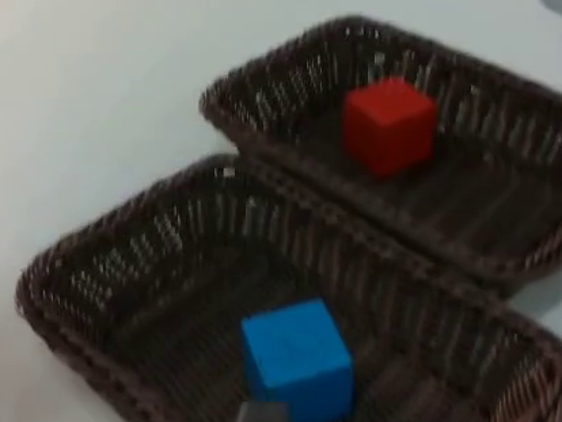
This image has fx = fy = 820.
Based on this photo, what's the distance between the point at (x=10, y=202) and the point at (x=546, y=2)?
a. 928 millimeters
b. 581 millimeters
Answer: b
Using depth, how far is the point at (x=327, y=190) from the point at (x=352, y=129)?
a. 101 millimeters
b. 53 millimeters
Answer: a
Figure out whether the point at (x=352, y=129) or the point at (x=327, y=190) is nearer the camera.
a. the point at (x=327, y=190)
b. the point at (x=352, y=129)
Answer: a
Is the point at (x=132, y=209) less than 290 millimeters from the camera?
a. Yes
b. No
Answer: b
